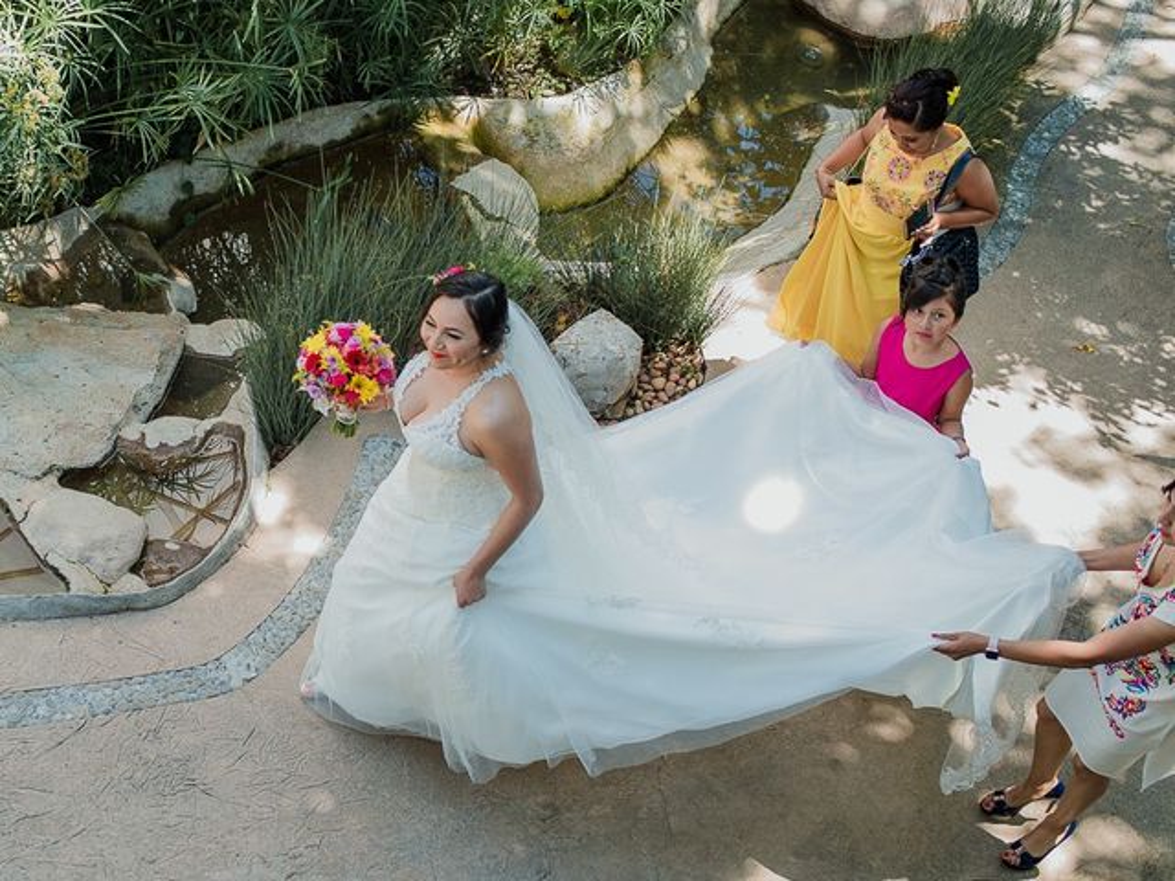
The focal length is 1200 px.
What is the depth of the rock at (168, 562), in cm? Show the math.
Edge pixels: (138, 562), (200, 562)
Actual size ≈ 22.3 cm
Size in the image = 200 - 138 = 62 px
Distance from the camera = focal length · actual size / size in the image = 1200 · 22.3 / 62 = 431.6 cm
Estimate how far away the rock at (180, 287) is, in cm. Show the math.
Edge pixels: (182, 271), (182, 314)
Actual size ≈ 20.4 cm
Size in the image = 314 - 271 = 43 px
Distance from the camera = focal length · actual size / size in the image = 1200 · 20.4 / 43 = 569.3 cm
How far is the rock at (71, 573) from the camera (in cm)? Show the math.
Edge pixels: (47, 554), (98, 595)
Actual size ≈ 22.3 cm
Size in the image = √((98 - 47)² + (595 - 554)²) = 65 px
Distance from the camera = focal length · actual size / size in the image = 1200 · 22.3 / 65 = 411.7 cm
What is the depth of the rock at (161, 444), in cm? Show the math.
Edge pixels: (116, 454), (208, 428)
Actual size ≈ 37.4 cm
Size in the image = √((208 - 116)² + (454 - 428)²) = 96 px
Distance from the camera = focal length · actual size / size in the image = 1200 · 37.4 / 96 = 467.5 cm
